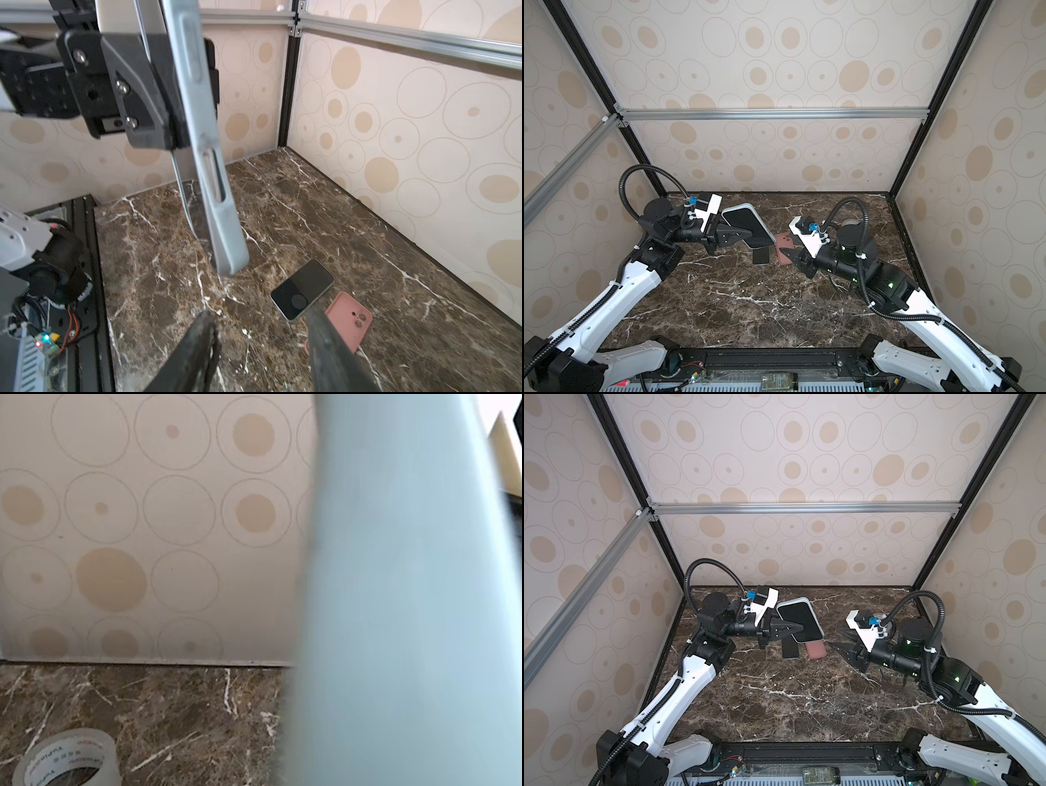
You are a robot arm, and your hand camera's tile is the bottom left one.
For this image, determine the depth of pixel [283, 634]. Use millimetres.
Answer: 868 mm.
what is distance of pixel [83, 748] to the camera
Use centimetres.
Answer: 66.9 cm.
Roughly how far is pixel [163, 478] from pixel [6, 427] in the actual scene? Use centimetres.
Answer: 21.4 cm.
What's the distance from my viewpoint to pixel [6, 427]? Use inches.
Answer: 30.5 in.
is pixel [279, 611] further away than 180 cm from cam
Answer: No.
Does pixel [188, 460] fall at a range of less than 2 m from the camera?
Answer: Yes.
